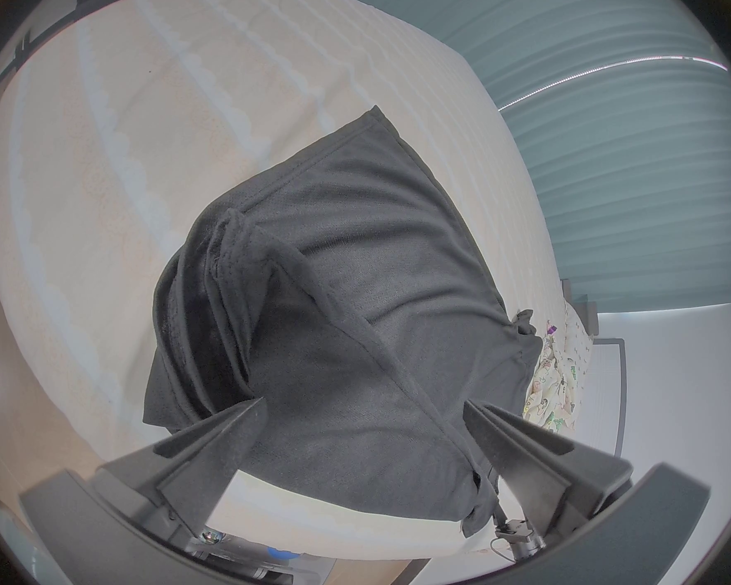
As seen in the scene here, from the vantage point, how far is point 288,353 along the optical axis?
0.12m

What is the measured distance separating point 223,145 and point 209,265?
8.4cm

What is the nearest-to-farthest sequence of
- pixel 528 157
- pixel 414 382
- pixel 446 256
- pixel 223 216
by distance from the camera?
pixel 223 216
pixel 414 382
pixel 446 256
pixel 528 157

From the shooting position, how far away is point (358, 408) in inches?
5.52

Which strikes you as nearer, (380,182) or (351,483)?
(351,483)

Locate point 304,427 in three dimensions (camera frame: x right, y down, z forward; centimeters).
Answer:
(-3.8, 8.3, 11.6)

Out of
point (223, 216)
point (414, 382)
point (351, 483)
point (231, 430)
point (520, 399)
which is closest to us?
point (231, 430)

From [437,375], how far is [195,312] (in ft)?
0.68

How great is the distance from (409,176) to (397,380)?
195 millimetres

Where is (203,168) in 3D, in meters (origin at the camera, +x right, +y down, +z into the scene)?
(-0.097, -0.076, 0.100)

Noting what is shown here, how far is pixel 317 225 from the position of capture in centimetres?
14.0

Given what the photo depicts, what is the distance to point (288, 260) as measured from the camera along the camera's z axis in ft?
0.39

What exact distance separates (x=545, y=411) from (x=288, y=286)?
28.10 inches

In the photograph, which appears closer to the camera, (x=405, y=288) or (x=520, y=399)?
(x=405, y=288)

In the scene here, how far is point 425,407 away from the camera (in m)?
0.18

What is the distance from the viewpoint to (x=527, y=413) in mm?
426

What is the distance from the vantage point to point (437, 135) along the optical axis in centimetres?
27.1

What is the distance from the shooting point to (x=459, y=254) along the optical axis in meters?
0.24

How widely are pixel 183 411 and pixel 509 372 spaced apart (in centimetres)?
45.6

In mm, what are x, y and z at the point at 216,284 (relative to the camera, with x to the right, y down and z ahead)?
(-76, -5, 97)

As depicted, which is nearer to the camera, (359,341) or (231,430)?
(231,430)

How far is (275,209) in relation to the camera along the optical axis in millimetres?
124

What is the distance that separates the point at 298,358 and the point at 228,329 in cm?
4.4
